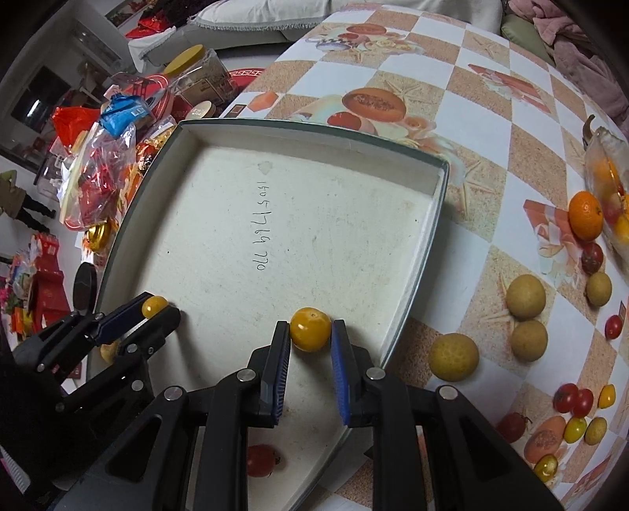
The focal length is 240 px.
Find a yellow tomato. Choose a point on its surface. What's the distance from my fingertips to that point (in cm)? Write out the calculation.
Where the fingertips would meet: pixel (310, 335), depth ≈ 12.9 cm
Yellow tomato: pixel (311, 325), depth ≈ 11.3 cm
Ahead = object depth − fingertip depth = 11.3 − 12.9 = -1.6 cm
Right of the fingertips ≈ 0.0 cm
Down from the fingertips ≈ -0.9 cm
Straight-line distance = √(ahead² + right² + down²) = √((-1.6)² + 0.0² + (-0.9)²) = 1.8 cm
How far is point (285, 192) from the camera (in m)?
0.153
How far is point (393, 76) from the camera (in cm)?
15.7
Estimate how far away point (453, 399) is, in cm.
6.1
